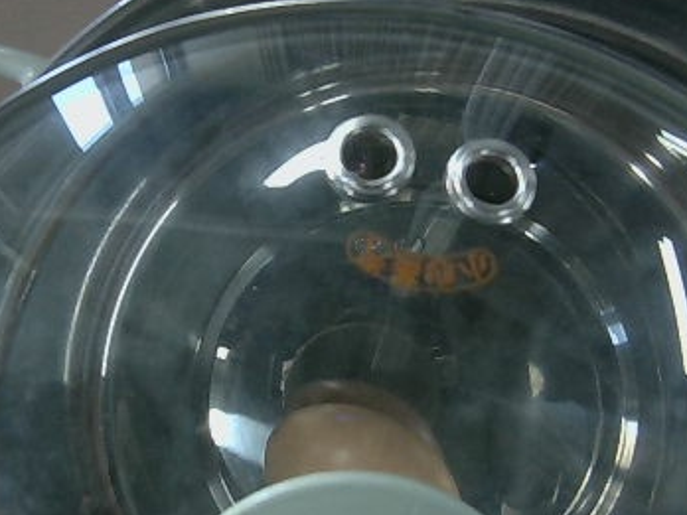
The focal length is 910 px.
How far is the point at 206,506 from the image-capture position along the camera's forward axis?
26.4cm

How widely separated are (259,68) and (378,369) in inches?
4.33

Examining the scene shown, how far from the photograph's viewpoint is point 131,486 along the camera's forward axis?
0.261 metres

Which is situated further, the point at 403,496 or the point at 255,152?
the point at 255,152

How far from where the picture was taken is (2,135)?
0.610ft

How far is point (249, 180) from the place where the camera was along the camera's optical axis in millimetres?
235

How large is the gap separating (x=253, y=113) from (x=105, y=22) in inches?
1.59

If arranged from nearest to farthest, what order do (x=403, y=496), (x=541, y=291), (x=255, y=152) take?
1. (x=403, y=496)
2. (x=255, y=152)
3. (x=541, y=291)

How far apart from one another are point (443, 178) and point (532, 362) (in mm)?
63

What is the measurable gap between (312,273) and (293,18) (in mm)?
91

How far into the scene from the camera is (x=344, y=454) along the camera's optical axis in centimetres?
25.0

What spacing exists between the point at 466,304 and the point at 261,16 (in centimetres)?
11.1

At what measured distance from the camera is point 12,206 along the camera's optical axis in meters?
0.198

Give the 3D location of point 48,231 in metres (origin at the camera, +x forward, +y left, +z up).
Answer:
(0.208, 0.068, 0.006)

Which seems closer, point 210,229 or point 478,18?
point 478,18

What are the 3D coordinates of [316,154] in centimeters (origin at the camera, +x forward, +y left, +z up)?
(23.2, 0.7, 2.6)

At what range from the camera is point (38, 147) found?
0.192 meters

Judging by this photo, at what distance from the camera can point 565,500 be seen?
0.266 m

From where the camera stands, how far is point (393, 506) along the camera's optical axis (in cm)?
15.6

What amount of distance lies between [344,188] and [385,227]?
18 mm

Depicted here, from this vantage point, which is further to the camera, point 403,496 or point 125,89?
point 125,89

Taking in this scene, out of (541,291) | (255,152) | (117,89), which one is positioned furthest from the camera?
(541,291)

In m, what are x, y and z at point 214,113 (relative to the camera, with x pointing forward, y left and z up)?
(0.207, 0.029, 0.033)
